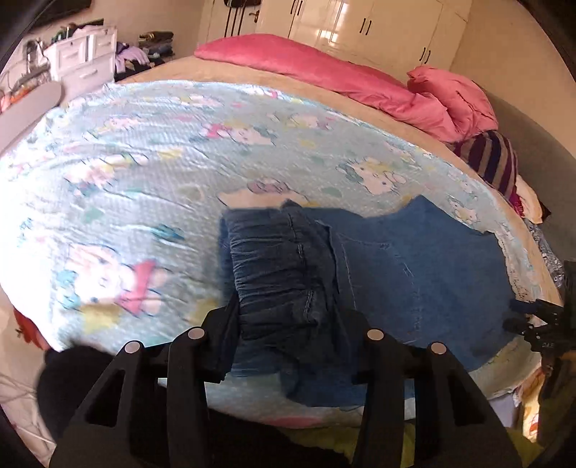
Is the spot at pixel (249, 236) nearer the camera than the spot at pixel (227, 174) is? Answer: Yes
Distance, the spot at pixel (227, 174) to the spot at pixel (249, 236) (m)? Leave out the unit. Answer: 0.143
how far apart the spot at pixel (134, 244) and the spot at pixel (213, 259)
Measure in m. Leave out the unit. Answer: 0.074
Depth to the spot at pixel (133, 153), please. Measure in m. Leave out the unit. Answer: 0.236
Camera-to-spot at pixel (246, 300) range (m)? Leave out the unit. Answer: 0.106
